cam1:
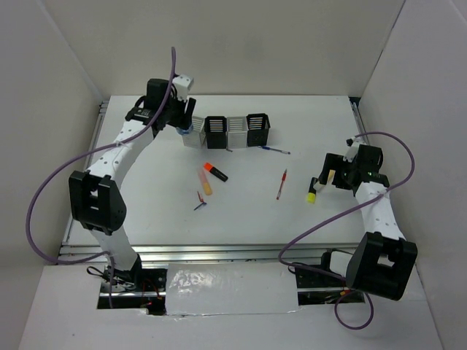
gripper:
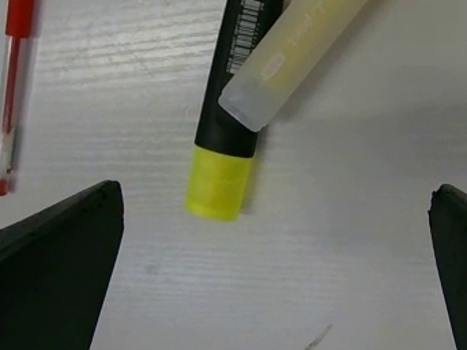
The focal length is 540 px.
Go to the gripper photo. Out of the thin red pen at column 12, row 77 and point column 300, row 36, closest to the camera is point column 300, row 36.
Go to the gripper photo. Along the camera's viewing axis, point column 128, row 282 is 29.0cm out.
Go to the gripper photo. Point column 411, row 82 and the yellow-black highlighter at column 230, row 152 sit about 8.4cm from each other.
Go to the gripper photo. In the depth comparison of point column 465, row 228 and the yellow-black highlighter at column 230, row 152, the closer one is point column 465, row 228.
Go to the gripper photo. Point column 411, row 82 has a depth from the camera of 22.1cm.
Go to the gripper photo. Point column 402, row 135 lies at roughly 22.8cm from the camera.
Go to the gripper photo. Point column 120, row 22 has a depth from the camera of 25.4cm.
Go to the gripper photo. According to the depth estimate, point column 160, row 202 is 27.2cm from the camera.
